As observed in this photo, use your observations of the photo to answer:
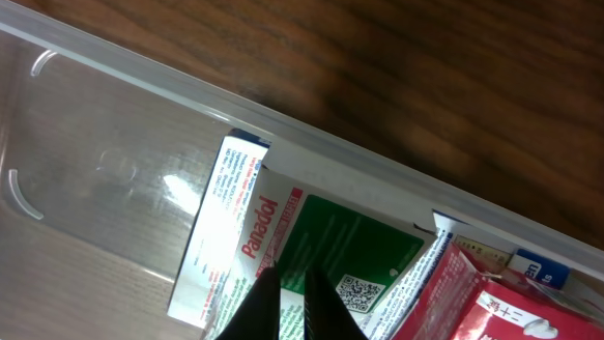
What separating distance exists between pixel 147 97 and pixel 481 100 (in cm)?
16.9

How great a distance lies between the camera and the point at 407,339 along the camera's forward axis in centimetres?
15.0

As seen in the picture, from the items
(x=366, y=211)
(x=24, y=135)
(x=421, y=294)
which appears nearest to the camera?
(x=366, y=211)

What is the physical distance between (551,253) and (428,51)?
0.11m

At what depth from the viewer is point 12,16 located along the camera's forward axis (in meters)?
0.16

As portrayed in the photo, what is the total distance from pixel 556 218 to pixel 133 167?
9.04 inches

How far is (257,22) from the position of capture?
0.16 m

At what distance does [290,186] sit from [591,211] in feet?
0.60

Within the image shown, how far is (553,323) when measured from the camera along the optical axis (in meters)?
0.12

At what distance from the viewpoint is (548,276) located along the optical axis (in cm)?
15.8

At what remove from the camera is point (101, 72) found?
0.551 ft

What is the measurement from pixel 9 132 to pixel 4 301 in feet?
0.35

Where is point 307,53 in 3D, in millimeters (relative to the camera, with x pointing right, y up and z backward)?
(2, 57, -165)

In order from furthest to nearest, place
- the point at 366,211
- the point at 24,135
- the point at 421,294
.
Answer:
the point at 24,135, the point at 421,294, the point at 366,211

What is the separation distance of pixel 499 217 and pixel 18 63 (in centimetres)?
26.1

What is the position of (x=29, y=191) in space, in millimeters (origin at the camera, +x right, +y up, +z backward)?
(-154, -12, -184)

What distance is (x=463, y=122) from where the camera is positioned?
0.17 m

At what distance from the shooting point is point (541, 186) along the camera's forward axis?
0.18m

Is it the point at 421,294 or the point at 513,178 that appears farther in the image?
the point at 513,178

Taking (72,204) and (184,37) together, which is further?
(72,204)

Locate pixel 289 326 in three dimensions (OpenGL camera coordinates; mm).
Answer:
(-4, -53, -115)

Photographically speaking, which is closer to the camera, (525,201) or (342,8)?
(342,8)

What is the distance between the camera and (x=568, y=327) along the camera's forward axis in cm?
12.4
